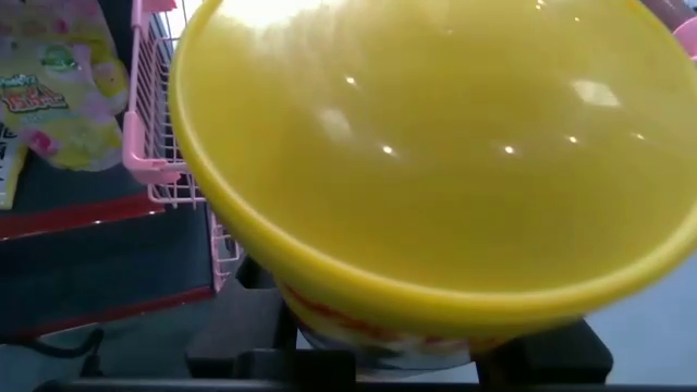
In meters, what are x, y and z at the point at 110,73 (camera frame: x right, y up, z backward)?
(-0.368, 0.192, -0.550)

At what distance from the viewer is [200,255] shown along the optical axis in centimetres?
94.2

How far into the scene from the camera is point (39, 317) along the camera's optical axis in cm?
83.3

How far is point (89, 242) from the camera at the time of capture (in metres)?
0.907

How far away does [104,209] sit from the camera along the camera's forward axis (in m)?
0.573

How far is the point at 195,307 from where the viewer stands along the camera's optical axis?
967 mm

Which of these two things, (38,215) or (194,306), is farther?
(194,306)

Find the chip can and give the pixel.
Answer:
[437,163]

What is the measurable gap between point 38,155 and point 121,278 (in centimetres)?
42.1

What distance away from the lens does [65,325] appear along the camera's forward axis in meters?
0.852

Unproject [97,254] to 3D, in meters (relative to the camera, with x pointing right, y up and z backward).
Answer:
(-0.634, -0.148, -0.899)

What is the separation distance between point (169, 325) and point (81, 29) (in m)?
0.730

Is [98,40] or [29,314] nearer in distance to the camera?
[98,40]

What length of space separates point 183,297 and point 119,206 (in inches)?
16.38

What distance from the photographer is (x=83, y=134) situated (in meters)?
0.525

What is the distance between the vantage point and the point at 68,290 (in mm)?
861

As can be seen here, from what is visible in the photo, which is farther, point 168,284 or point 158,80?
point 168,284

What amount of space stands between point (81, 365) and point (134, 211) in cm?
57.2
